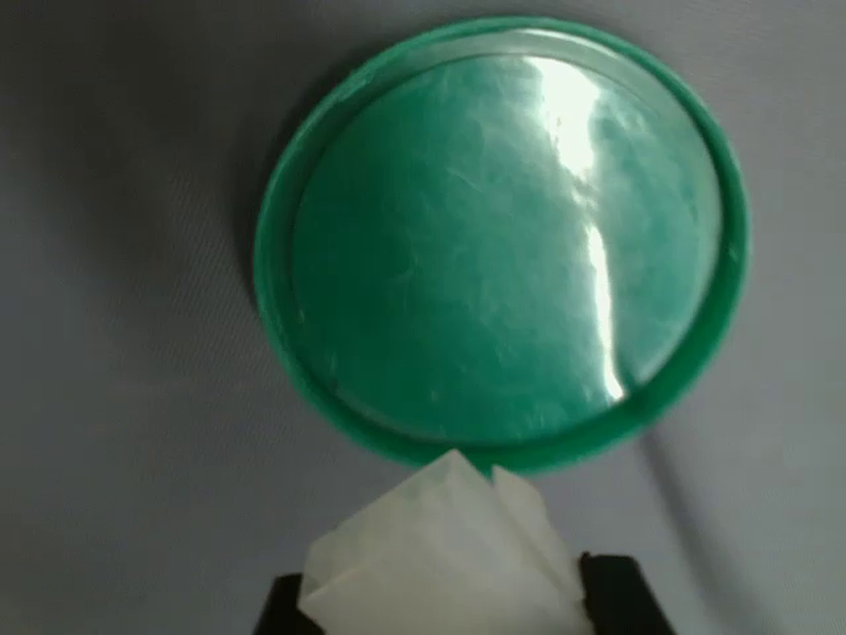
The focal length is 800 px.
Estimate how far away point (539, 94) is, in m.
0.134
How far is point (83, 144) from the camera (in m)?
0.138
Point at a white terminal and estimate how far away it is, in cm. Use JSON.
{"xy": [443, 554], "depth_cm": 8.9}
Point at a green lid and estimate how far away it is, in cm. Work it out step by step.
Position in the image: (502, 237)
Endpoints: (257, 235), (747, 251)
Apparent size = √((747 - 257)² + (251 - 235)²) = 490 px
True size ≈ 8.8 cm
Depth = focal length × true size / apparent size = 800 × 8.8 / 490 = 14.4 cm
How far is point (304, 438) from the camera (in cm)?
16.6
